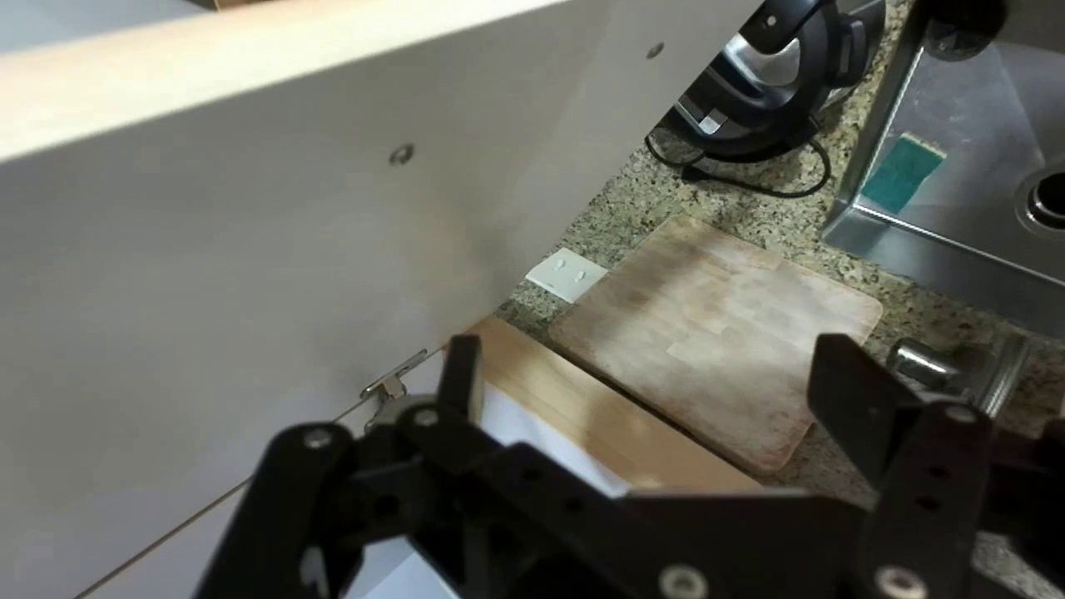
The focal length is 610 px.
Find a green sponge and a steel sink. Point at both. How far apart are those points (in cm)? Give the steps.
Green sponge: at (903, 174), depth ≈ 97.5 cm
Steel sink: at (973, 109), depth ≈ 87.5 cm
Difference across the image ≈ 8.3 cm
Depth difference = 97.5 - 87.5 = 10.0 cm
Straight-line distance = sqrt(difference across the image^2 + depth difference^2) = sqrt(8.3^2 + 10.0^2) = 13.0 cm
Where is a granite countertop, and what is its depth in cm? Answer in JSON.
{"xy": [803, 229], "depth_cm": 97.8}
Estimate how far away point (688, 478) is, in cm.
43.7
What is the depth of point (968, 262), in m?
0.94
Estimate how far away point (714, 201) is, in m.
1.06
